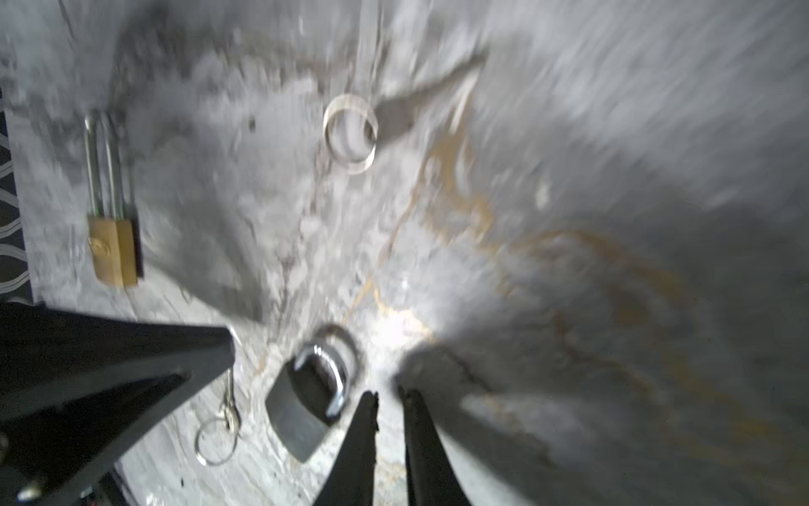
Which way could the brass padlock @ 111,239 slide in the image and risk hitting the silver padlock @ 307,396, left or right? Right
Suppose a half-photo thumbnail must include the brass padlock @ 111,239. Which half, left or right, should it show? Left
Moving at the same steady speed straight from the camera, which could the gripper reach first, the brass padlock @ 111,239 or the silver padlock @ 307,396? The silver padlock
